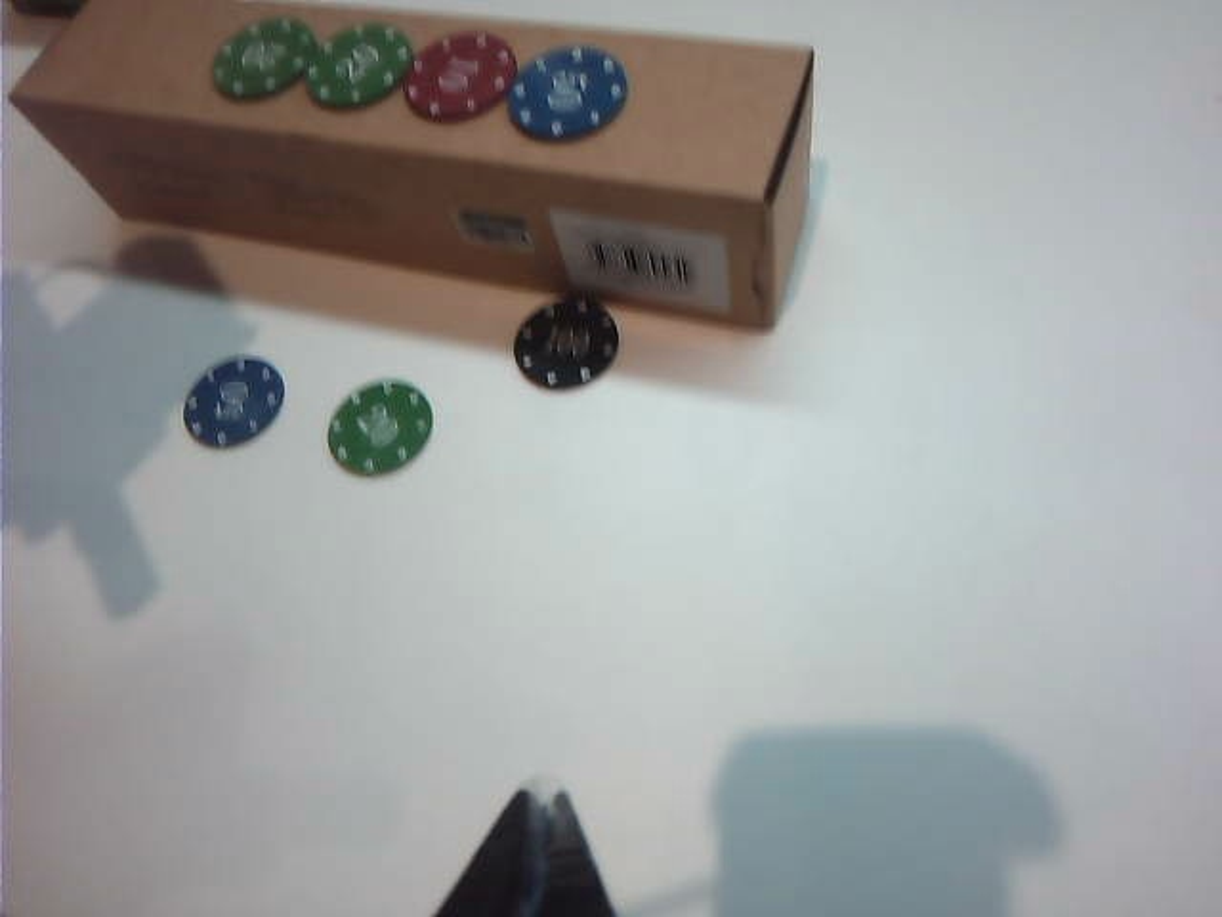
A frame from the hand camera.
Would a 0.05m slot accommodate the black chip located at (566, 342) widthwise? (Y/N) Y.
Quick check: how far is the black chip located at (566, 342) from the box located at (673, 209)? 0.072m.
